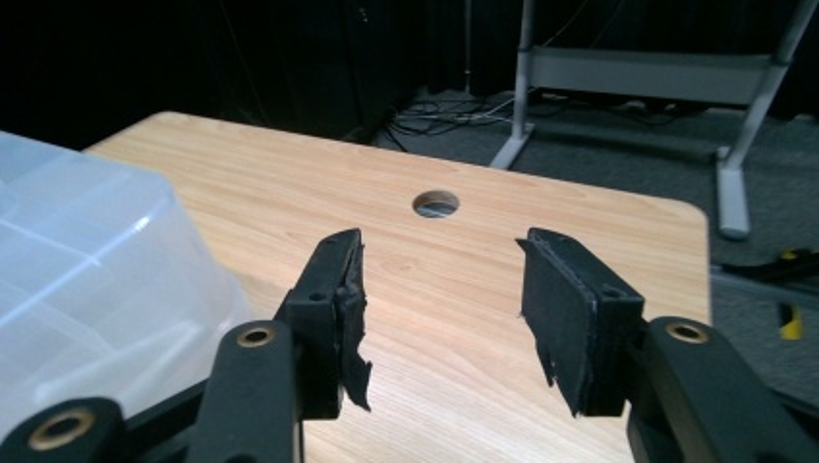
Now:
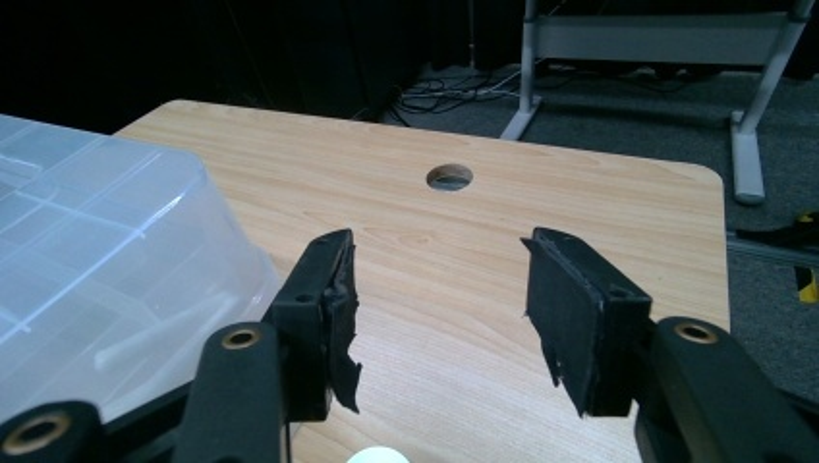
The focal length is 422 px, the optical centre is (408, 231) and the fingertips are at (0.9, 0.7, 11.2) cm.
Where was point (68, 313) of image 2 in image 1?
[14, 338]
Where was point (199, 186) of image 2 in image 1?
[166, 209]
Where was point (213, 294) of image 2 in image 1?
[175, 322]
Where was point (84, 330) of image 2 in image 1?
[28, 359]
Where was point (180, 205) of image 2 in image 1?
[144, 229]
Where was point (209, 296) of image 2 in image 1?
[171, 324]
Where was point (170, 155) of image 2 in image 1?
[139, 176]
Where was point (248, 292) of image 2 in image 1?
[214, 319]
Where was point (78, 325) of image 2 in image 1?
[22, 352]
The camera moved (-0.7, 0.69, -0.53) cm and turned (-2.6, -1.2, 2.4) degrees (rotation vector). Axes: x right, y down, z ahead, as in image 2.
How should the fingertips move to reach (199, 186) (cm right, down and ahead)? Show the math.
Match in image 1: (166, 209)
Lens distortion: small
Corrected for the turn = (166, 209) rotated by (2.6, 1.2, -2.4) degrees = (176, 200)
Disparity in x = 176 − 199 = -23 px
Pixels from centre = 176 − 408 = -232 px
Depth = (focal length × move right − pixels from centre × move ahead) / disparity = (422 × (-0.7) − (-232) × (-0.53)) / (-23) = (-295.4 − 122.96) / (-23) = -418.36 / (-23) = 18.2 cm
Right of the camera = (x − centre x) × depth / focal length = (199 − 408) × 18.2 / 422 = -9.0 cm
Down from the camera = (y − centre y) × depth / focal length = (186 − 231) × 18.2 / 422 = -1.9 cm
From the fingertips = (right, down, depth) − fingertips = (-9.0, -1.9, 18.2) − (0.9, 0.7, 11.2) = (-9.9, -2.6, 7.0) cm
Would closing now pinch that exact spot? no
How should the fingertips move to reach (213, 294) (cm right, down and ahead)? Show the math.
Match in image 1: (175, 322)
Lens distortion: small
Corrected for the turn = (175, 322) rotated by (2.6, 1.2, -2.4) degrees = (192, 311)
Disparity in x = 192 − 213 = -21 px
Pixels from centre = 192 − 408 = -216 px
Depth = (focal length × move right − pixels from centre × move ahead) / disparity = (422 × (-0.7) − (-216) × (-0.53)) / (-21) = (-295.4 − 114.48) / (-21) = -409.88 / (-21) = 19.5 cm
Right of the camera = (x − centre x) × depth / focal length = (213 − 408) × 19.5 / 422 = -9.0 cm
Down from the camera = (y − centre y) × depth / focal length = (294 − 231) × 19.5 / 422 = 2.9 cm
From the fingertips = (right, down, depth) − fingertips = (-9.0, 2.9, 19.5) − (0.9, 0.7, 11.2) = (-9.9, 2.2, 8.3) cm
Would closing now pinch that exact spot? no
